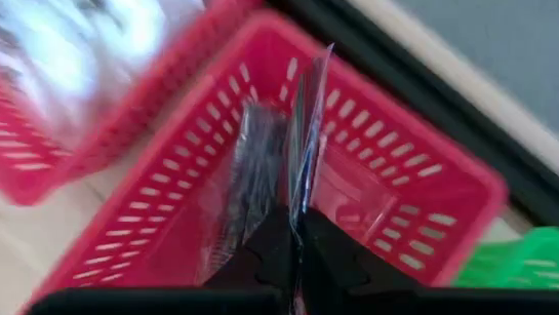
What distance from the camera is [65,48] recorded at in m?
0.127

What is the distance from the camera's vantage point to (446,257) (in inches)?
4.78

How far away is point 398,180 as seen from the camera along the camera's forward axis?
0.538 feet

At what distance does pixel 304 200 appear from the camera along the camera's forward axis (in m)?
0.101

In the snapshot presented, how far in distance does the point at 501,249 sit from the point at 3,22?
0.214 m

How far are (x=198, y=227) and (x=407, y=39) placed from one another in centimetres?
15.0

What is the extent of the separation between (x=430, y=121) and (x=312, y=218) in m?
0.100

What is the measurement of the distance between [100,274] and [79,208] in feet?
0.175

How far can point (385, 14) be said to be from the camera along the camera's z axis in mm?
185

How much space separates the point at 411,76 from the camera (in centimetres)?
16.7

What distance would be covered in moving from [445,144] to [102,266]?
146 millimetres

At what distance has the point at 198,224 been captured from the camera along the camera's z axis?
17.2 cm

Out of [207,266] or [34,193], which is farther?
[207,266]

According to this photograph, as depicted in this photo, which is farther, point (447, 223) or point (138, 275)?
point (138, 275)

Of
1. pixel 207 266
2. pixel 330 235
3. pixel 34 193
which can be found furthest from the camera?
pixel 207 266

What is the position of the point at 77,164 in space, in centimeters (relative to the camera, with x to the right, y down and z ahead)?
(-7.9, 0.3, 12.6)

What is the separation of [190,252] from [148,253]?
22 mm

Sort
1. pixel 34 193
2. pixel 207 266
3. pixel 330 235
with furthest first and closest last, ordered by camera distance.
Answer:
pixel 207 266 > pixel 34 193 > pixel 330 235

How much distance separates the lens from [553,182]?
0.536 feet

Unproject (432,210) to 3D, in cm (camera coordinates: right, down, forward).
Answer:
(6.5, 2.3, 14.6)

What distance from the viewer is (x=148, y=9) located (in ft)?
0.417

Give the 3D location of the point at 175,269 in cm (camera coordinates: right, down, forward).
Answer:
(-5.4, 5.8, 16.9)
